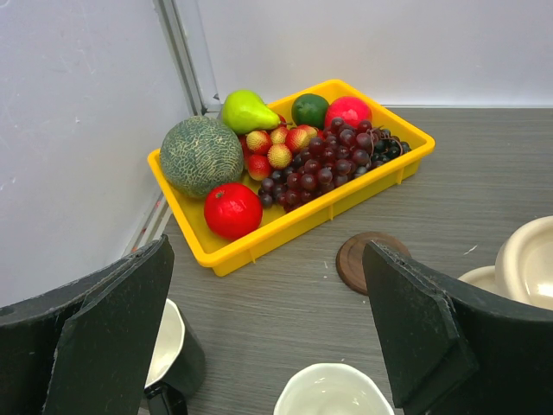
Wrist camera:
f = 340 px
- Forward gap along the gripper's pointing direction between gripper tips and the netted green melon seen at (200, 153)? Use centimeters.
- approximately 26.1 cm
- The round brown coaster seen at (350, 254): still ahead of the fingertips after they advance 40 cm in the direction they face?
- no
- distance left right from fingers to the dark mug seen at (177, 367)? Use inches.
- left 3.1 in
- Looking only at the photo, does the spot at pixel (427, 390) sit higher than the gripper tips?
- no
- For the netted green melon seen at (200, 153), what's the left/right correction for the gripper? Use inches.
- left 3.7 in
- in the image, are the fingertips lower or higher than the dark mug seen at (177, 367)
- higher
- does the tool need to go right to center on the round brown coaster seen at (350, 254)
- yes
